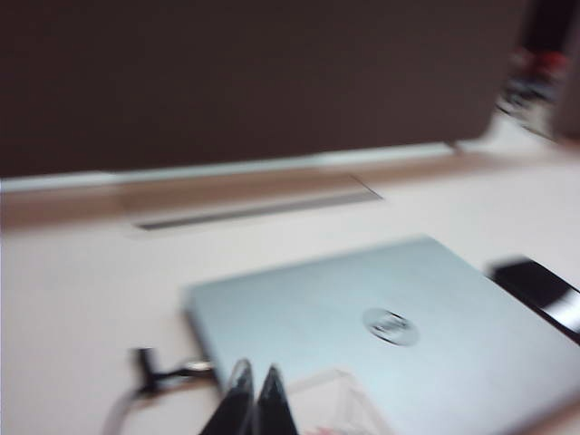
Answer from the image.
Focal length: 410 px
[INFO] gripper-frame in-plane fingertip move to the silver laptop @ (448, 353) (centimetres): right by 13.8; down by 19.8
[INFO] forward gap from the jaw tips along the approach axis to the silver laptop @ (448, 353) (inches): 7.7
